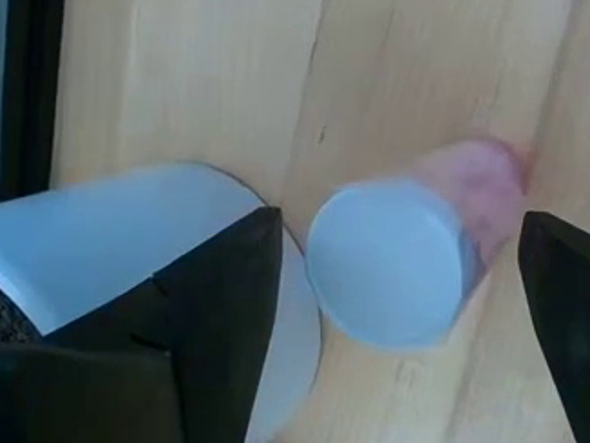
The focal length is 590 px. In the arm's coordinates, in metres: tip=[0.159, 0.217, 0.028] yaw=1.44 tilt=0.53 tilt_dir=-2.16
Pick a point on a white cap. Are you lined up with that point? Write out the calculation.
White cap: at (391, 259)
Spot straight below the gripper: (405, 239)
Error right in the picture ≈ 0.004 m
Error up in the picture ≈ 0.002 m
Picture right, in the arm's axes = (cos(yaw), sin(yaw)) = (cos(1.44), sin(1.44)) = (0.130, 0.991)
Picture up, in the arm's axes = (-sin(yaw), cos(yaw)) = (-0.991, 0.130)
Move = error right * picture right + error up * picture up = 0.004 * (0.130, 0.991) + 0.002 * (-0.991, 0.130) = (-0.001, 0.004) m
Target = tip + move = (0.159, 0.217) + (-0.001, 0.004) = (0.158, 0.221) m
Length of the move = sqrt((-0.001)^2 + 0.004^2) = 0.004 m
Lined up (within 0.02 m)? 0.004 < 0.02, so yes
